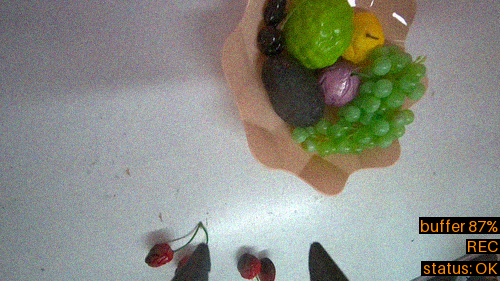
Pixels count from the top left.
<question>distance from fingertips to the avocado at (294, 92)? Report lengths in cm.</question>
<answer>The fingertips are 15.7 centimetres from the avocado at (294, 92).</answer>
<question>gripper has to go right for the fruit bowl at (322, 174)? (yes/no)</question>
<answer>Yes.</answer>
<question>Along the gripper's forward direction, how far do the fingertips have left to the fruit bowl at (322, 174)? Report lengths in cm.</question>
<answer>Estimated 13.2 centimetres.</answer>
